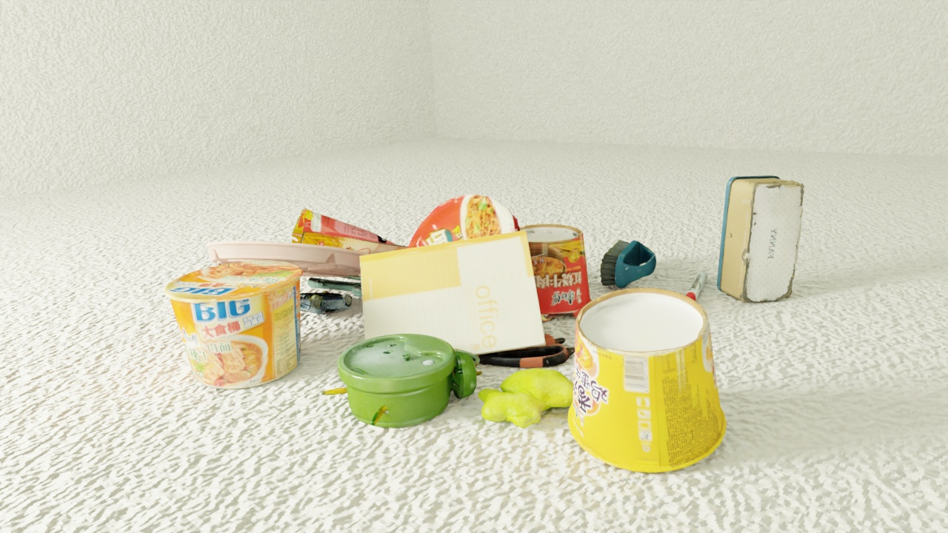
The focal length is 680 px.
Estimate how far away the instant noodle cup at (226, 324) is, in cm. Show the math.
Edge pixels: (165, 293), (299, 293)
Physical size parallel to the image plane ≈ 15.4 cm
Size in pixels = 299 − 165 = 134 px
Depth = focal length × physical size ÷ size in pixels = 680 × 15.4 ÷ 134 = 78.1 cm
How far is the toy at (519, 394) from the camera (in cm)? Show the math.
Edge pixels: (484, 418), (566, 376)
Physical size parallel to the image plane ≈ 9.0 cm
Size in pixels = √((566 − 484)² + (418 − 376)²) = 92 px
Depth = focal length × physical size ÷ size in pixels = 680 × 9.0 ÷ 92 = 66.5 cm
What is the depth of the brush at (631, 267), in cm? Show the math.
Edge pixels: (600, 264), (656, 264)
Physical size parallel to the image plane ≈ 8.5 cm
Size in pixels = 656 − 600 = 56 px
Depth = focal length × physical size ÷ size in pixels = 680 × 8.5 ÷ 56 = 103.2 cm
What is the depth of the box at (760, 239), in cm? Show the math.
Edge pixels: (767, 176), (755, 302)
Physical size parallel to the image plane ≈ 17.5 cm
Size in pixels = √((767 − 755)² + (302 − 176)²) = 127 px
Depth = focal length × physical size ÷ size in pixels = 680 × 17.5 ÷ 127 = 93.7 cm
